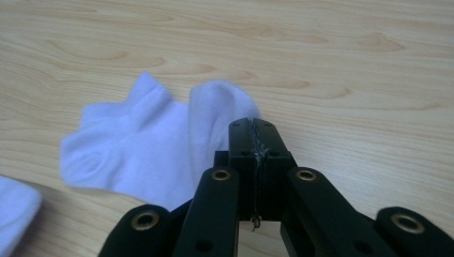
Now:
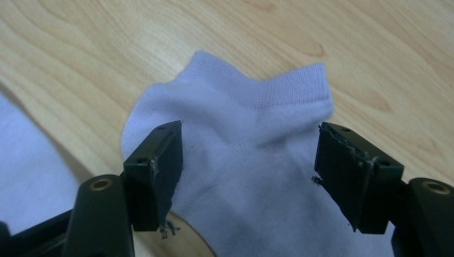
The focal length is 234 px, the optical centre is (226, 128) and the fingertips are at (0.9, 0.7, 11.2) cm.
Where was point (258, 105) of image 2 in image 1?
[126, 111]
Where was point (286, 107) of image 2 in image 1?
[138, 103]
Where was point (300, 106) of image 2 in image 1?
[145, 98]
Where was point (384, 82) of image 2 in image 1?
[207, 56]
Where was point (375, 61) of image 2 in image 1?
[197, 49]
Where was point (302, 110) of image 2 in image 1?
[148, 99]
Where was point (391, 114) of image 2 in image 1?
[215, 70]
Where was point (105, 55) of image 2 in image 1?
[34, 125]
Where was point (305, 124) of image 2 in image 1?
[155, 104]
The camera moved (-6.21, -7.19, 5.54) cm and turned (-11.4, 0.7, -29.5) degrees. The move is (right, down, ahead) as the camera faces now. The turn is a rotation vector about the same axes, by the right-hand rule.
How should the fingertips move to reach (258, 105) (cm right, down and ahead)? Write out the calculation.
Match in image 1: (126, 111)
Lens distortion: small
Corrected for the turn = (126, 111) rotated by (11.4, -0.7, 29.5) degrees = (152, 13)
Shift in x = 152 − 258 = -106 px
Pixels from centre = 152 − 226 = -74 px
Depth = (focal length × move right − pixels from centre × move ahead) ÷ shift = (234 × (-6.21) − (-74) × 5.54) ÷ (-106) = (-1453.14 − (-409.96)) ÷ (-106) = -1043.18 ÷ (-106) = 9.8 cm
Right of the camera = (x − centre x) × depth ÷ focal length = (258 − 226) × 9.8 ÷ 234 = 1.3 cm
Down from the camera = (y − centre y) × depth ÷ focal length = (105 − 128) × 9.8 ÷ 234 = -1.0 cm
From the fingertips = (right, down, depth) − fingertips = (1.3, -1.0, 9.8) − (0.9, 0.7, 11.2) = (0.4, -1.7, -1.4) cm
Between the fingers? no
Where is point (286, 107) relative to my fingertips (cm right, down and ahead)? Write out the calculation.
Match in image 1: (138, 103)
Lens distortion: small
Corrected for the turn = (138, 103) rotated by (11.4, -0.7, 29.5) degrees = (167, 12)
Shift in x = 167 − 286 = -119 px
Pixels from centre = 167 − 226 = -59 px
Depth = (focal length × move right − pixels from centre × move ahead) ÷ shift = (234 × (-6.21) − (-59) × 5.54) ÷ (-119) = (-1453.14 − (-326.86)) ÷ (-119) = -1126.28 ÷ (-119) = 9.5 cm
Right of the camera = (x − centre x) × depth ÷ focal length = (286 − 226) × 9.5 ÷ 234 = 2.4 cm
Down from the camera = (y − centre y) × depth ÷ focal length = (107 − 128) × 9.5 ÷ 234 = -0.9 cm
From the fingertips = (right, down, depth) − fingertips = (2.4, -0.9, 9.5) − (0.9, 0.7, 11.2) = (1.5, -1.6, -1.7) cm
Between the fingers? no
